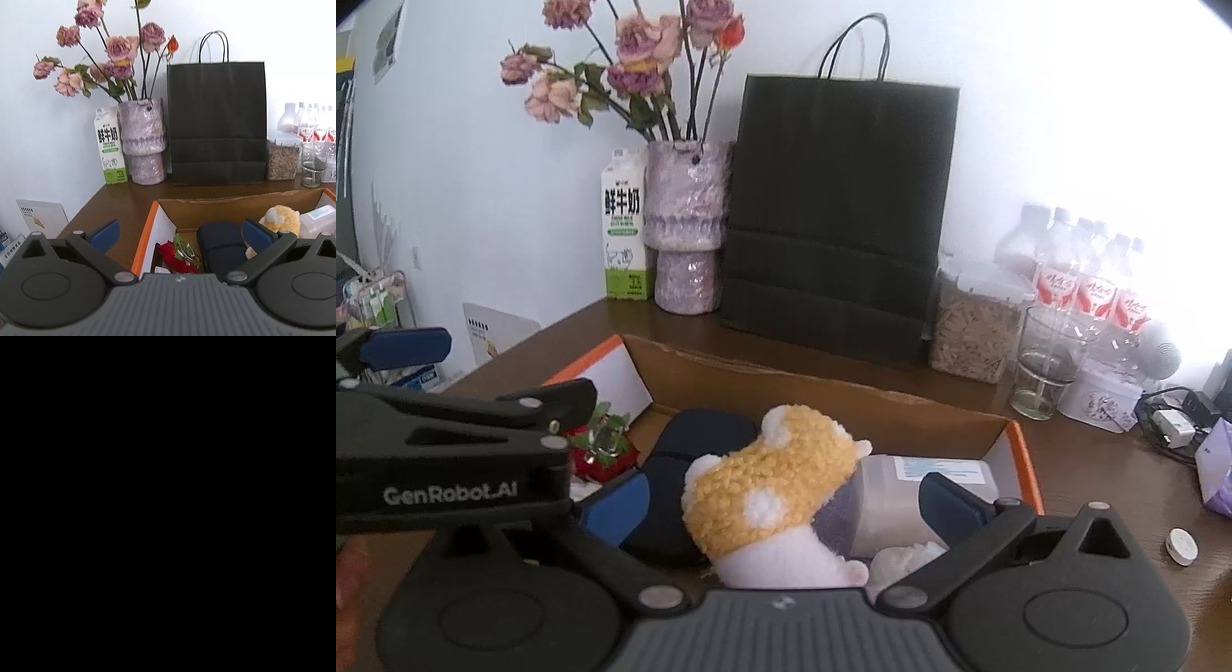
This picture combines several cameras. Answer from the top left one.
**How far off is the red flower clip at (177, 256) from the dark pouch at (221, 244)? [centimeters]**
Around 7.3 centimeters.

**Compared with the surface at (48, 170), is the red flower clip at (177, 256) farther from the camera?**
No.

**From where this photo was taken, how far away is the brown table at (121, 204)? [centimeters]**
Close to 47.3 centimeters.

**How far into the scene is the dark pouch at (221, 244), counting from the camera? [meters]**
0.260 meters, roughly.

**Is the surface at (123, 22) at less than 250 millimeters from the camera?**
No.

